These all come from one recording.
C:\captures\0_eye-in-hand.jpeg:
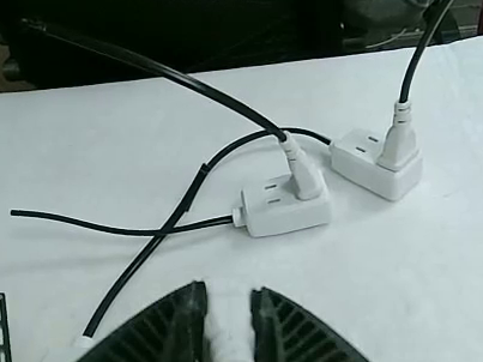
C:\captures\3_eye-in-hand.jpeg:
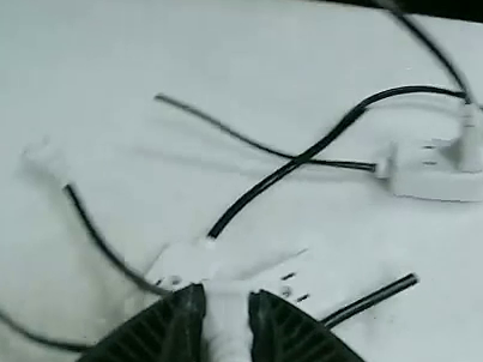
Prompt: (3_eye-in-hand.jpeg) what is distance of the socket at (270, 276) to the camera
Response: 26.8cm

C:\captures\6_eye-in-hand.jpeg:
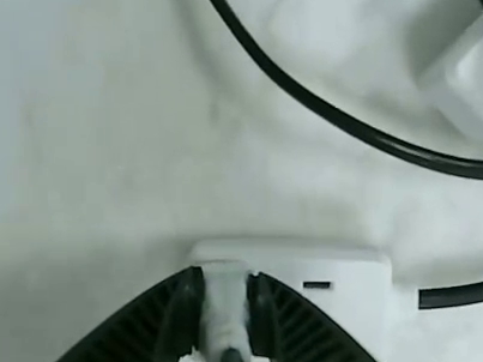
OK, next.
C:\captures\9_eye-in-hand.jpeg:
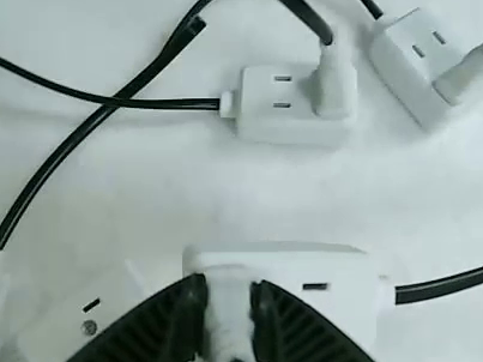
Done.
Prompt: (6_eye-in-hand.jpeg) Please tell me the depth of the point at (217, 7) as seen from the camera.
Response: 14.4cm

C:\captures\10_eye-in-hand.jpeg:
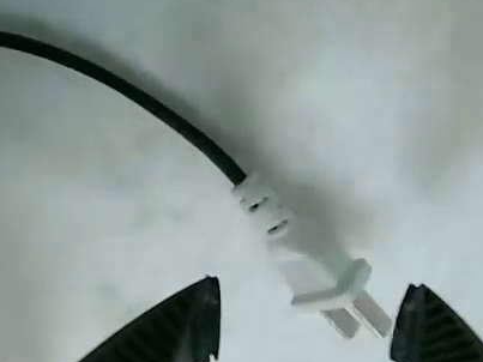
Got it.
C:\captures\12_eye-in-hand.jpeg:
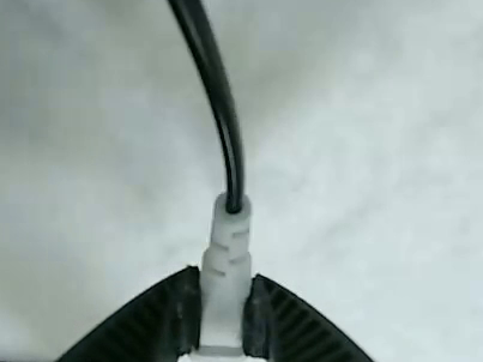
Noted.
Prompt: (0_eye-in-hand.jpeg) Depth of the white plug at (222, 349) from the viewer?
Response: 11.6cm

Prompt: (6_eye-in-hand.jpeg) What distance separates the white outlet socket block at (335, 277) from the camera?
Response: 14.6cm

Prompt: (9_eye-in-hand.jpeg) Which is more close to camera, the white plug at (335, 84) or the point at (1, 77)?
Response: The white plug at (335, 84)

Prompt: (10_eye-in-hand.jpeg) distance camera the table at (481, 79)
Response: 12.6cm

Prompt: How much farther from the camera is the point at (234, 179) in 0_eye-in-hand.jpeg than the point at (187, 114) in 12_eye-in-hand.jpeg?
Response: 22.1cm

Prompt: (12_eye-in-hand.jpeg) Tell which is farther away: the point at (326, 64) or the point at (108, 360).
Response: The point at (326, 64)

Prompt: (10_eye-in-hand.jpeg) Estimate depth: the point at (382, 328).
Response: 15.3cm

